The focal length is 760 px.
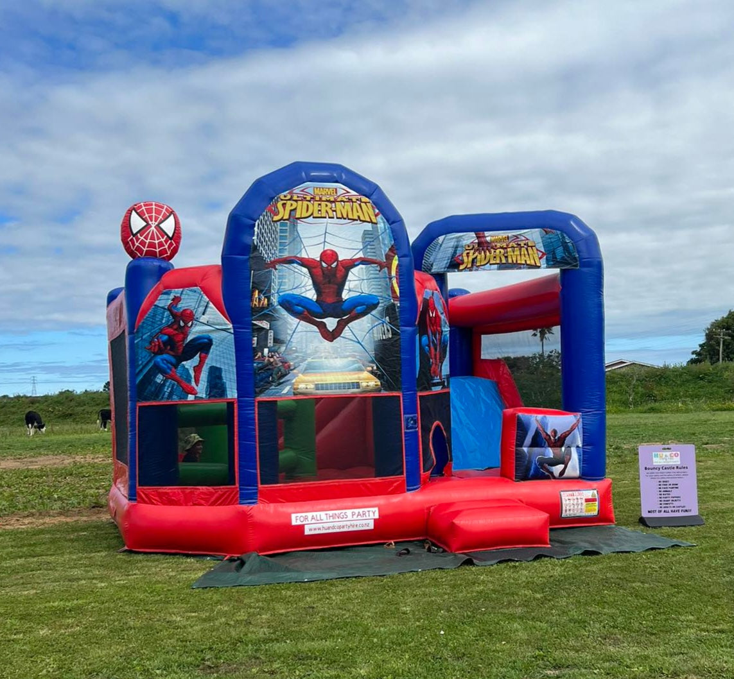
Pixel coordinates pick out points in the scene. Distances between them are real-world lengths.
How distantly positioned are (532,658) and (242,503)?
329cm

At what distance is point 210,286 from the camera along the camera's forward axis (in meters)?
6.79

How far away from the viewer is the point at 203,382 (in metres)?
6.68

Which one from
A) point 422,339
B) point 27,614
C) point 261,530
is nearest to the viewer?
point 27,614

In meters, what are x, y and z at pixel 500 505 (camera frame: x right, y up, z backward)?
(1.18, -1.47, -6.76)

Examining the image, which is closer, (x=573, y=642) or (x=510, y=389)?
(x=573, y=642)

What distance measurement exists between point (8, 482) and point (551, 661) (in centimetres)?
1083

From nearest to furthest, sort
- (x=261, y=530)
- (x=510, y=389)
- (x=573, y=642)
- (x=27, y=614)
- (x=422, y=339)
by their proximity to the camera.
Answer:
1. (x=573, y=642)
2. (x=27, y=614)
3. (x=261, y=530)
4. (x=422, y=339)
5. (x=510, y=389)

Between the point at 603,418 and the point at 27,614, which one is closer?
the point at 27,614

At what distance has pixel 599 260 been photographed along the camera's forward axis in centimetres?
784

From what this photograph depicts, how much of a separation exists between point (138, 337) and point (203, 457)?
1.27 m

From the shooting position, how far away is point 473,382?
10.1m

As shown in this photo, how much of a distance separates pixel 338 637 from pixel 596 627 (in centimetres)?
147

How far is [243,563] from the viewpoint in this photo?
6156 millimetres

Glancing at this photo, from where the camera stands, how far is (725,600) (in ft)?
15.8

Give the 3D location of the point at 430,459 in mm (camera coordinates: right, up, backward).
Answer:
(625, -1177, -7516)

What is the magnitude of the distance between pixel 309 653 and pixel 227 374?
9.94 ft

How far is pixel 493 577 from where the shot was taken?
559 cm

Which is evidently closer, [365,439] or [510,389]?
[365,439]

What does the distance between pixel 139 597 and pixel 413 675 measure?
7.73 feet

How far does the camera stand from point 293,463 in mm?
6758

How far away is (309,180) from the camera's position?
6.94m

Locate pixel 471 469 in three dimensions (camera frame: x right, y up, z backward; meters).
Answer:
(1.27, -1.58, -9.30)
